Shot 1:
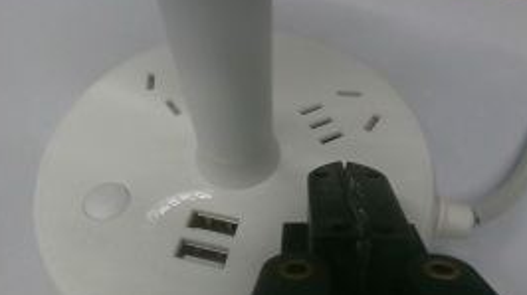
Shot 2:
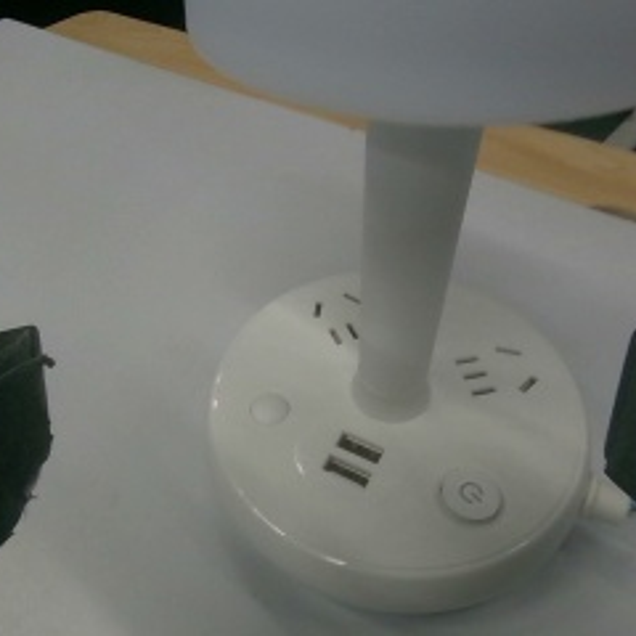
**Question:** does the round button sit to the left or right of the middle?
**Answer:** right

